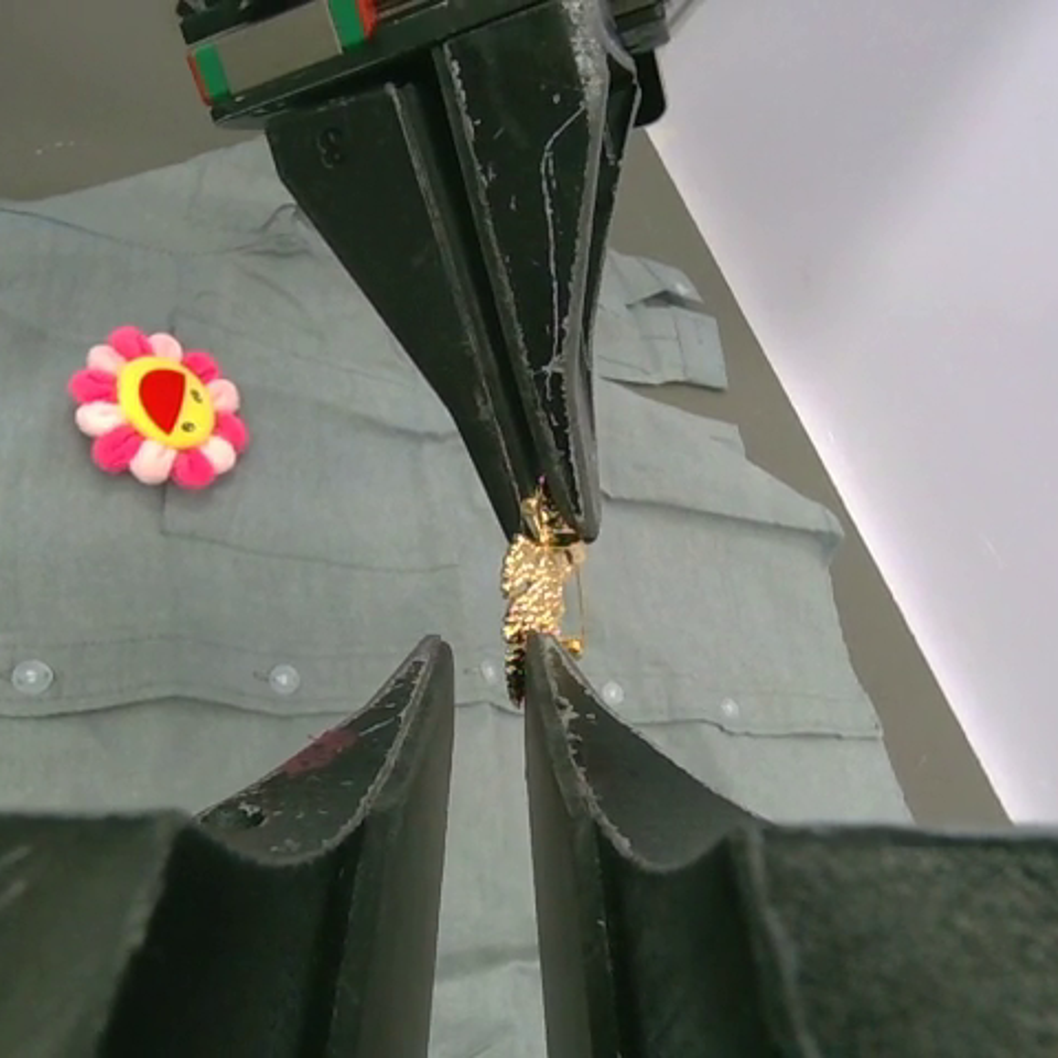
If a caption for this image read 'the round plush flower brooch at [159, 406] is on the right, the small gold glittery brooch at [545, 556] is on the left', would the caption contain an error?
Yes.
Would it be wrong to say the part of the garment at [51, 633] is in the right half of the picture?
Yes.
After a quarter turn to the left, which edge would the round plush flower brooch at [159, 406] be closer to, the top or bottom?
Bottom.
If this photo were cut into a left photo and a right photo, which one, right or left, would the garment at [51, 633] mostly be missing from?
Right.
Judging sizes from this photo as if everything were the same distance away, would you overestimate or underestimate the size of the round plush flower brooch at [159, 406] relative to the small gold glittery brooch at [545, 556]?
Underestimate.
